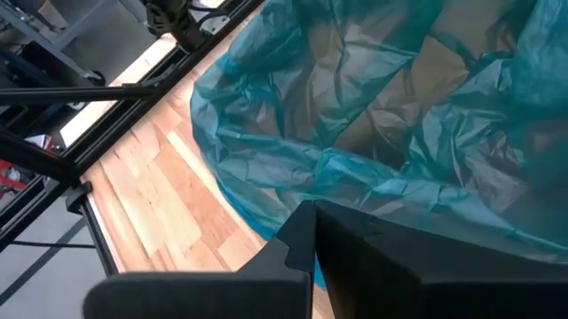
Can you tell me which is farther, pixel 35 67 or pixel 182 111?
pixel 35 67

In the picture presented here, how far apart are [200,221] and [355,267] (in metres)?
0.395

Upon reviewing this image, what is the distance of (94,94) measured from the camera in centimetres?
50.9

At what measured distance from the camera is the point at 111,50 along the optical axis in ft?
7.687

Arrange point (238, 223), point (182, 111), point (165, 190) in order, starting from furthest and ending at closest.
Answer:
point (182, 111), point (165, 190), point (238, 223)

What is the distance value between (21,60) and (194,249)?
237.8 centimetres

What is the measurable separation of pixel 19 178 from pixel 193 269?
6.882ft

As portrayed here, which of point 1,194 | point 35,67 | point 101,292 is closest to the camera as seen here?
point 101,292

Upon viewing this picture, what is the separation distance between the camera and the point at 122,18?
2.537 m

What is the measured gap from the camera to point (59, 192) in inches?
22.37

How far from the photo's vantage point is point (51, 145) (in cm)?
197.2

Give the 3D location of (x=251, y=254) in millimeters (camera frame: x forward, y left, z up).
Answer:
(375, 44, -123)

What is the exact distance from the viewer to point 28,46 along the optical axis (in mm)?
2078

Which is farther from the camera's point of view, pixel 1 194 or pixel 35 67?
pixel 35 67

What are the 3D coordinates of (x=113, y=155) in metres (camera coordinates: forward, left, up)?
(0.573, 0.345, 0.011)

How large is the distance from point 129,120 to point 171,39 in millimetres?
224

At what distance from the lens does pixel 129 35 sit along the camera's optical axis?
2.342 meters

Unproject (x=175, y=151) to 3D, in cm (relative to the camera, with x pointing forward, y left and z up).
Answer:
(51.1, 19.5, 1.6)

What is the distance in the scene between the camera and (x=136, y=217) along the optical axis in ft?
1.564

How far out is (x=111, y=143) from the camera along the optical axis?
23.11 inches

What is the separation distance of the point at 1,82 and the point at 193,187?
247.4 cm

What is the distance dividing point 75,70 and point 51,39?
9.13 inches

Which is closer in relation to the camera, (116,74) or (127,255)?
(127,255)
